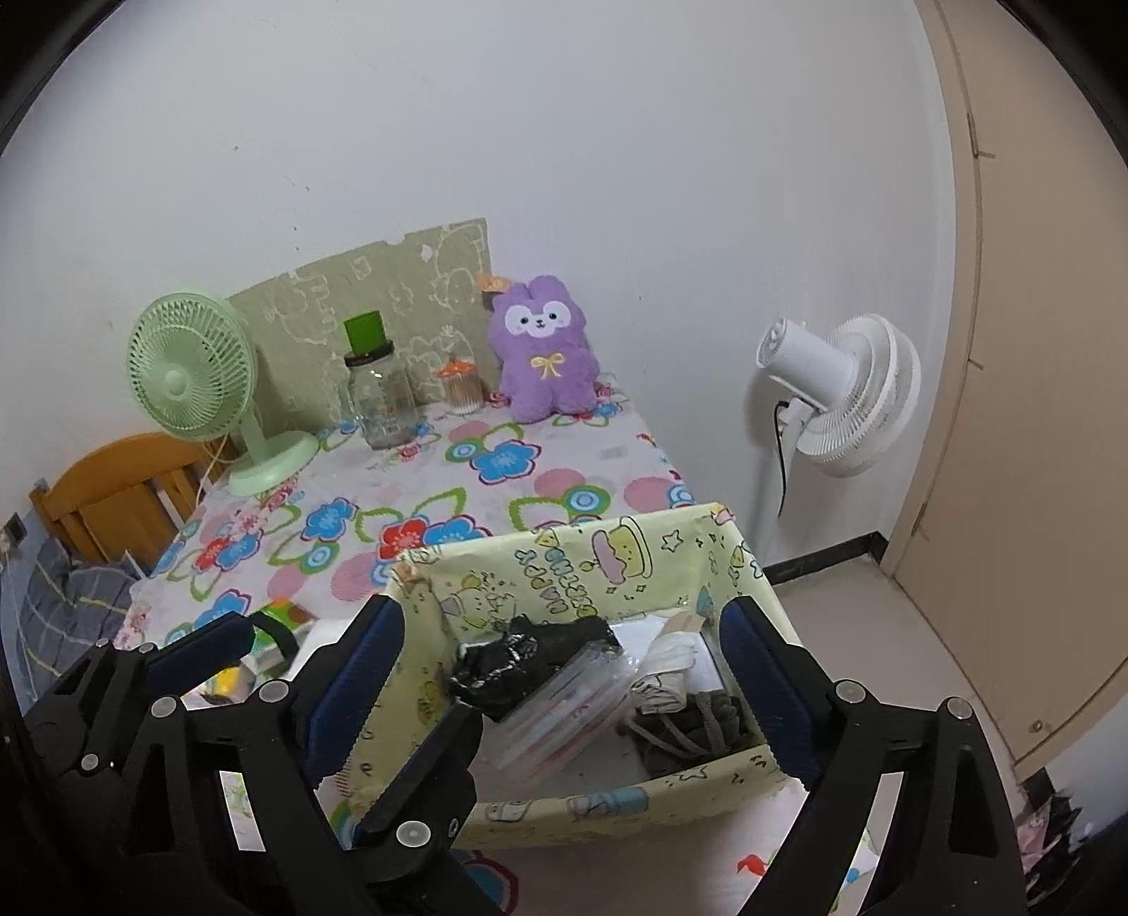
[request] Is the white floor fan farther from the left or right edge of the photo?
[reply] left
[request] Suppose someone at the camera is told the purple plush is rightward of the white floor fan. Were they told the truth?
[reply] no
